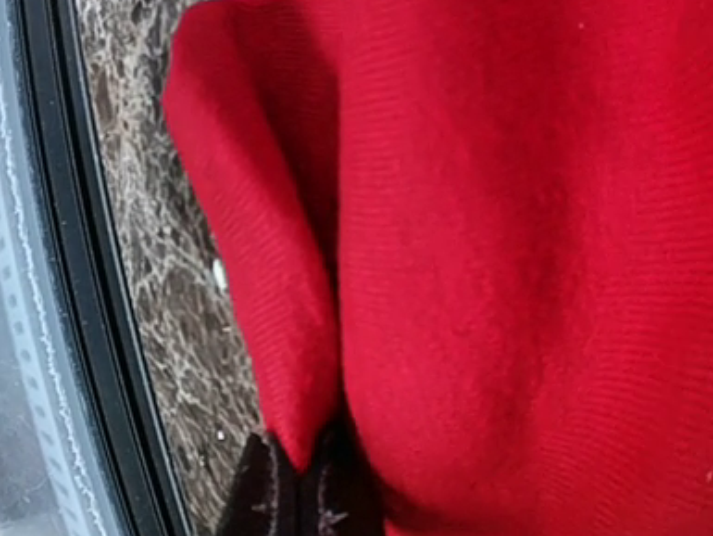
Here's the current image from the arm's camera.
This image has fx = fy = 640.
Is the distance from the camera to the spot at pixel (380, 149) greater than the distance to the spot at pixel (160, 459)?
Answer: No.
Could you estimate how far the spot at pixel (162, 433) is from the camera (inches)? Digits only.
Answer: 5.6
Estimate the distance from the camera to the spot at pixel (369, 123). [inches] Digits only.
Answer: 2.4
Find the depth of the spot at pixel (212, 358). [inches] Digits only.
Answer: 4.5
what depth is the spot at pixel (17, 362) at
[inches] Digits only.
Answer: 9.1
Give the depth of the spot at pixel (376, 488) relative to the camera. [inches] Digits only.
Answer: 3.0
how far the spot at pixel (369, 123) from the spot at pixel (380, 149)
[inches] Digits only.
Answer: 0.1
